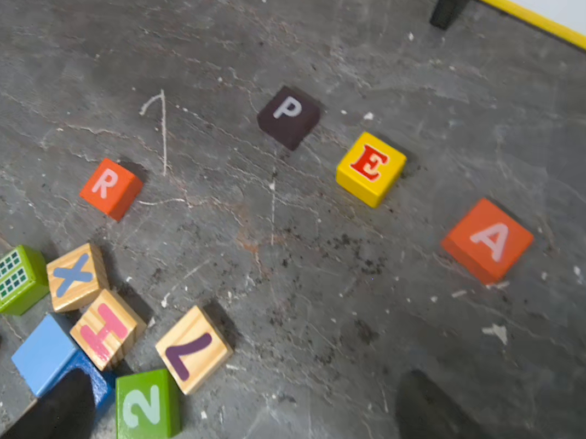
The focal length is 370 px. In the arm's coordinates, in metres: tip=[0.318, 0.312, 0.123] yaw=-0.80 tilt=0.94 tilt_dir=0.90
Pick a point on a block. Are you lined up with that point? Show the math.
Block: at (486, 238)
Where the gripper would land if lowered vertically: (286, 380)
Error right in the image ≈ 0.106 m
Error up in the image ≈ 0.062 m
Image right, in the arm's axes = (cos(yaw), sin(yaw)) = (cos(-0.80), sin(-0.80)) = (0.697, -0.717)
Image up, in the arm's axes = (-sin(yaw), cos(yaw)) = (0.717, 0.697)
Move = error right × image right + error up × image up = 0.106 × (0.697, -0.717) + 0.062 × (0.717, 0.697) = (0.118, -0.033) m
Target = tip + move = (0.318, 0.312) + (0.118, -0.033) = (0.436, 0.279) m
Distance to move = √(0.118² + (-0.033)²) = 0.123 m
Lined up (within 0.02 m)? 0.123 ≥ 0.02, so no
